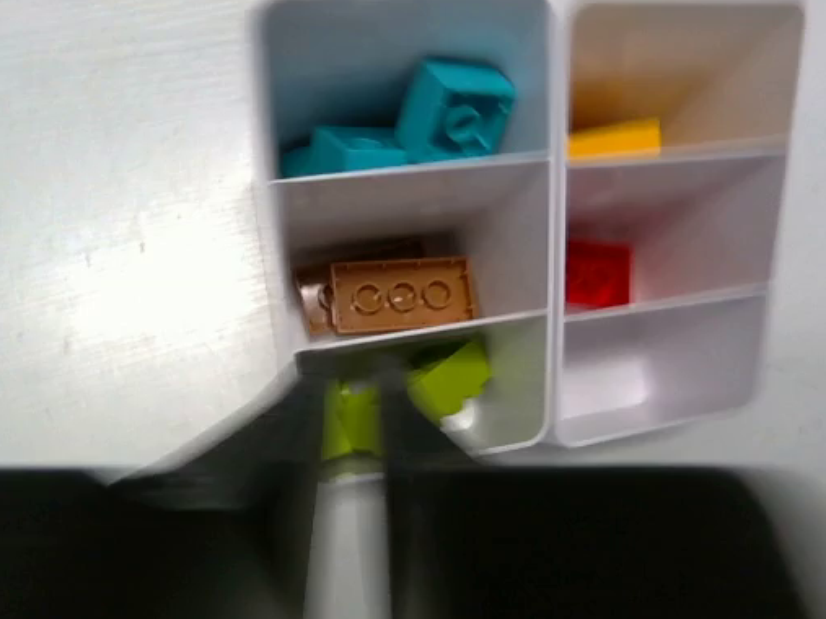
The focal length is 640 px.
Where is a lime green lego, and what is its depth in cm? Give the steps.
Location: (440, 386)
Opposite edges: (440, 360), (462, 402)
Size in the image = sqrt((462 - 440)**2 + (402 - 360)**2) = 47 px
True size ~ 2.1 cm
Depth = focal length * true size / size in the image = 640 * 2.1 / 47 = 28.6 cm
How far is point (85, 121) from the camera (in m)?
0.30
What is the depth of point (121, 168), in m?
0.30
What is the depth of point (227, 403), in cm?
29.3
